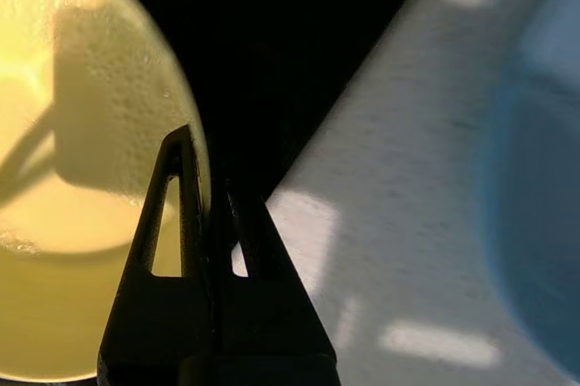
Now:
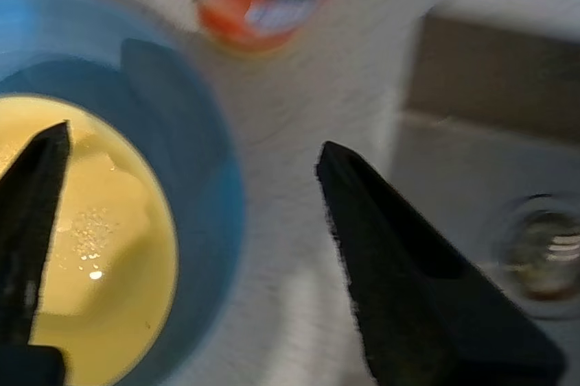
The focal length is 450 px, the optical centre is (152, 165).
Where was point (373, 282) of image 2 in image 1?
on the gripper
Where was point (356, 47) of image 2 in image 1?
out of view
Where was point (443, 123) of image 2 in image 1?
out of view
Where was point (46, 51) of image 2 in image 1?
out of view
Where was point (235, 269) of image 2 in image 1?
out of view
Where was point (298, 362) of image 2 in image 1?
out of view
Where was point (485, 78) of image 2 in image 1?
out of view
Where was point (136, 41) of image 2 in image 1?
out of view
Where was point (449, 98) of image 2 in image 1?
out of view
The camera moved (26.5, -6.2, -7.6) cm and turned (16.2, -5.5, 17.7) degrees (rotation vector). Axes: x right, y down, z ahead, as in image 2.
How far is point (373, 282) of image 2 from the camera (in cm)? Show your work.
Same point in image 1: it moves with the camera, so can't triangulate
Depth ≈ 9.5 cm
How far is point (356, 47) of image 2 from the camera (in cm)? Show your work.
Same point in image 1: out of view, so can't triangulate
Depth ≈ 21.2 cm
